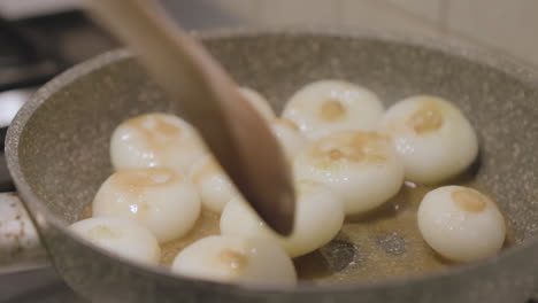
### the depth at the peeled white onion near <236, 262>? Round it.
0.42m.

### What's the overall length of the peeled white onion near <236, 262>? Round it.
Approximately 0.05m.

